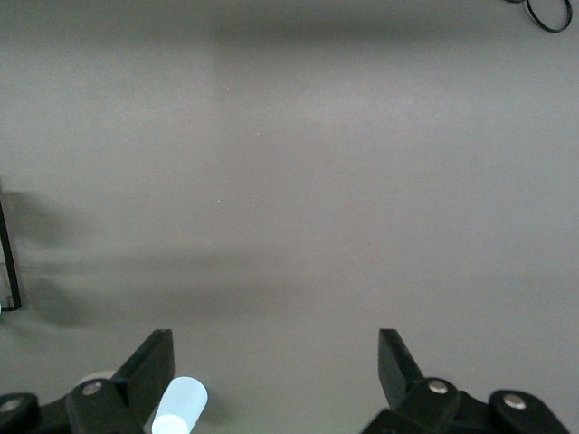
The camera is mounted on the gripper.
What distance separates pixel column 238, row 267 from the camera, in cm? Number only.
57.3

Measured from the camera, is pixel column 409, row 406 farther than pixel column 217, row 325? Reply YES or NO.
NO.

Say the depth of pixel column 218, row 53. In cm, please. Number only.
51.1

What distance separates pixel column 548, row 419 from the camera, in cm? Number only.
9.0

Work out how far pixel column 213, row 185 is from the camera's viewpoint. In cm, please. Number only.
54.8

